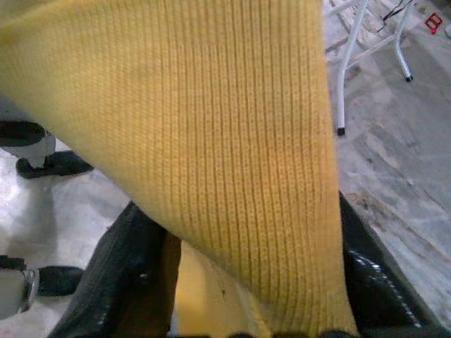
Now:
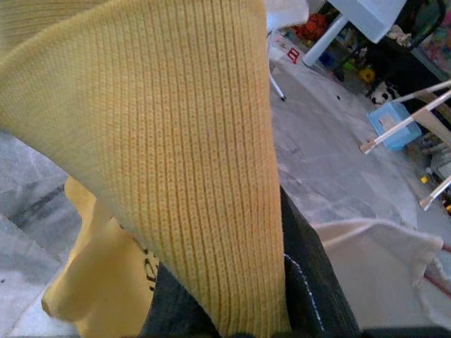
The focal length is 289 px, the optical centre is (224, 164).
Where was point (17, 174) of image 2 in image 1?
hidden
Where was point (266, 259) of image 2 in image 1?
moved
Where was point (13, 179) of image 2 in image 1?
hidden
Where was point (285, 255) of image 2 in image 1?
on the gripper
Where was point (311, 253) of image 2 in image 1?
on the gripper
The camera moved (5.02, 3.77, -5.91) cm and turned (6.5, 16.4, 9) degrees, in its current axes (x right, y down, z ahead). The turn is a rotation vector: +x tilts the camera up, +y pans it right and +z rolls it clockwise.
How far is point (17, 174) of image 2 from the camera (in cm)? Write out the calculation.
Same point in image 1: hidden, so can't triangulate
Estimated depth: about 81.3 cm
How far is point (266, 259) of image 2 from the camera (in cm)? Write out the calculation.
Same point in image 1: it moved, so can't triangulate
Estimated depth: about 6.1 cm
